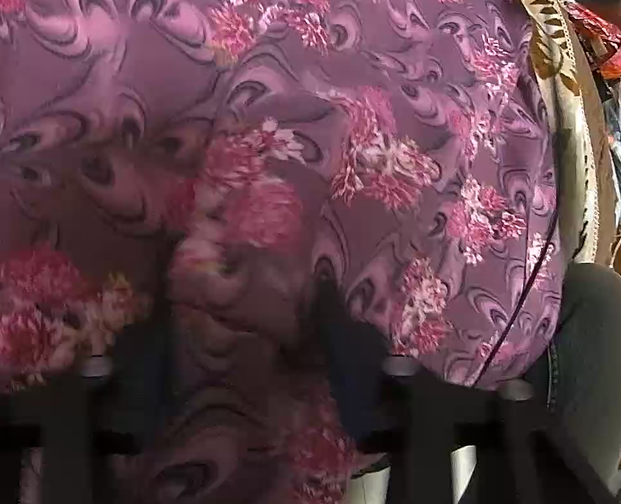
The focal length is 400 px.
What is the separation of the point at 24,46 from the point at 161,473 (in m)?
0.144

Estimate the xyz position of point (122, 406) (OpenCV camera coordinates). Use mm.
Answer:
(-38, 34, 73)

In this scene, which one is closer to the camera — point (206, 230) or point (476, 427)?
point (476, 427)

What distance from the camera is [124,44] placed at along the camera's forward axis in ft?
0.354

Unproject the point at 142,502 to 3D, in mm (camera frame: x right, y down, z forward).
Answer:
(-51, 87, 105)

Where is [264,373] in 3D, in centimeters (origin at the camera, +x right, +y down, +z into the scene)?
(-1.4, 4.1, 12.7)

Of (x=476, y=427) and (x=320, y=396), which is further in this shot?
(x=320, y=396)

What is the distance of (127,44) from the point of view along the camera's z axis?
10.9cm

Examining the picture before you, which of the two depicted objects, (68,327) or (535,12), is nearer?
(68,327)

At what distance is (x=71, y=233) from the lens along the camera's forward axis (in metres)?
0.104

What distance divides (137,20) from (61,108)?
43mm

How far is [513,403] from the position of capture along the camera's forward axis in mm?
76

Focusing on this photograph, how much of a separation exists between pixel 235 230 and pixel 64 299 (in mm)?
58

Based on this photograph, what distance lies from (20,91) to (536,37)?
46.6cm

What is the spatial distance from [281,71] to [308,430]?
0.135 metres

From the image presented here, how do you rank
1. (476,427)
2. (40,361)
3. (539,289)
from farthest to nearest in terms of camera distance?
(539,289)
(40,361)
(476,427)

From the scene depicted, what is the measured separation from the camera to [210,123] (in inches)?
5.11

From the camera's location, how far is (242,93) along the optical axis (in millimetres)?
133

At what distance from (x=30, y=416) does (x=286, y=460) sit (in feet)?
0.318

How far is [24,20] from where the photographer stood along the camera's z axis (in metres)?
0.086

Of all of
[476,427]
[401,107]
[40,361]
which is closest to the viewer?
[476,427]

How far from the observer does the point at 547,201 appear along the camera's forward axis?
278 millimetres

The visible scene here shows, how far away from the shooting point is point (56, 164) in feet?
0.329
